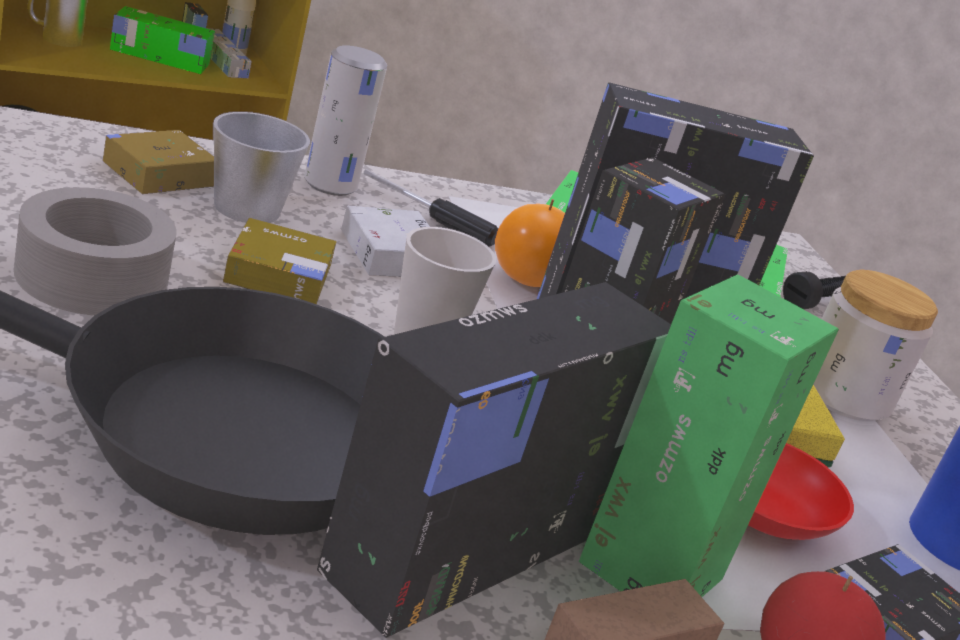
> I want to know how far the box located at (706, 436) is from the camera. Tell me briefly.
0.71 m, roughly.
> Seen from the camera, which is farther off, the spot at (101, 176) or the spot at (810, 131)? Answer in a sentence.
The spot at (810, 131), it's more distant.
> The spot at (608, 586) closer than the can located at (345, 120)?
Yep.
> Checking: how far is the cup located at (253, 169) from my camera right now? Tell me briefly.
Approximately 1.05 m.
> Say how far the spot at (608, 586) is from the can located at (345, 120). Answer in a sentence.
It's about 0.55 m.
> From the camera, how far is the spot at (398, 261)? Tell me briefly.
Somewhere near 1.06 m.
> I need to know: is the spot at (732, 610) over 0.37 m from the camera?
Yep.
